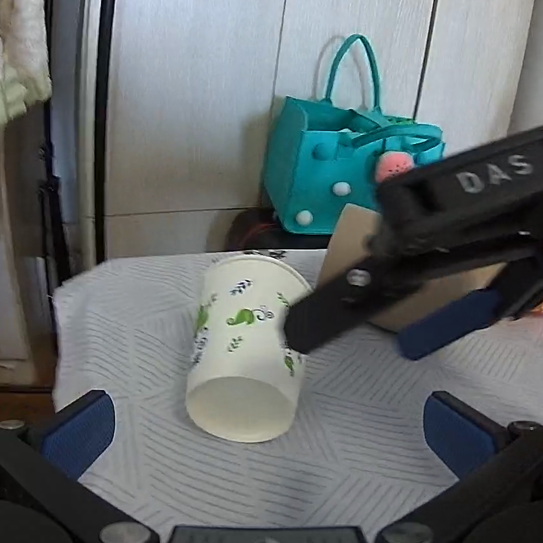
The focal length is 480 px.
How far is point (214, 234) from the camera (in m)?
0.970
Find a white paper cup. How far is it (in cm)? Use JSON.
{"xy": [245, 374], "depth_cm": 20.8}
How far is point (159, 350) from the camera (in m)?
0.283
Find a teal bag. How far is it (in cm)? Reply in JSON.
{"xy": [324, 152], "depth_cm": 74.2}
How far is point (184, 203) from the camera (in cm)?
90.9
